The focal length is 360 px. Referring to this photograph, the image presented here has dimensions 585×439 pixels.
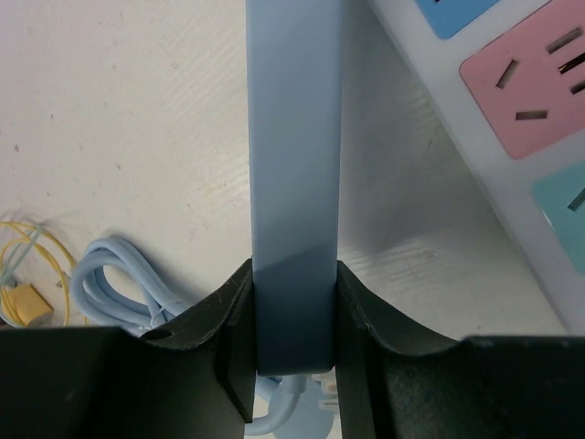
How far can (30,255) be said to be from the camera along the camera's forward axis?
360mm

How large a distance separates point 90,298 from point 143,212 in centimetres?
7.5

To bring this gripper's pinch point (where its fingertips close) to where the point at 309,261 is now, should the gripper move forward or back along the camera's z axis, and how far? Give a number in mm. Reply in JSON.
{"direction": "back", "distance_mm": 39}

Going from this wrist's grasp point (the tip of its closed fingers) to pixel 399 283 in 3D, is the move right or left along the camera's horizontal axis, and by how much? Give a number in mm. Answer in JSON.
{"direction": "right", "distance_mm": 49}

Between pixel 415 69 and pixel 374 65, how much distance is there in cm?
1.7

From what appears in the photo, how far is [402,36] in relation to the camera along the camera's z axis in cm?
13.7

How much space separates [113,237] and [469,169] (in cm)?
25.0

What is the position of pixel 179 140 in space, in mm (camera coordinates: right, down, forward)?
(-70, -50, 210)

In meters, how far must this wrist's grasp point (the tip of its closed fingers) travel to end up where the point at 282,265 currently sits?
0.040

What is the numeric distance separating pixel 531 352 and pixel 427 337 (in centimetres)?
4.5

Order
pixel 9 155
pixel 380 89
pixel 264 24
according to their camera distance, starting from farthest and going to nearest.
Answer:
pixel 9 155 → pixel 380 89 → pixel 264 24

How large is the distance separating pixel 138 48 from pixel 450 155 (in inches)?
6.99

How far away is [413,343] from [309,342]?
0.167 feet

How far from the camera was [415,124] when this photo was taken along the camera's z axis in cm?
14.5

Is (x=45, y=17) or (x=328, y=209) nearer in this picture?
(x=328, y=209)

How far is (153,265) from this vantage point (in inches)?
10.38

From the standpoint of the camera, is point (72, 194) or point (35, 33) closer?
point (35, 33)

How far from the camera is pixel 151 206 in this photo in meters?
0.242

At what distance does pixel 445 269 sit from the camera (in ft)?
0.522

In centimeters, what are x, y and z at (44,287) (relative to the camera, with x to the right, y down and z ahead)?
(-26.5, 6.5, 36.9)

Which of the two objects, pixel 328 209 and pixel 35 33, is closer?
pixel 328 209

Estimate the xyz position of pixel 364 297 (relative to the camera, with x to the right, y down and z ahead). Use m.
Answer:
(0.019, 0.021, 0.105)

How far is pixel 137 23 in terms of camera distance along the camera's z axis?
0.196 meters

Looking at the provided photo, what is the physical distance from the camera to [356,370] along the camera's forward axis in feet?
0.294

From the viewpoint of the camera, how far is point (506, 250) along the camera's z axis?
0.144 meters

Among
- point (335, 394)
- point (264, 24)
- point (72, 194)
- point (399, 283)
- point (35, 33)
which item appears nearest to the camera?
point (264, 24)

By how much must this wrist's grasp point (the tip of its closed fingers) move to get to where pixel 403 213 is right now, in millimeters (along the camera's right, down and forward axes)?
(48, -23, 11)
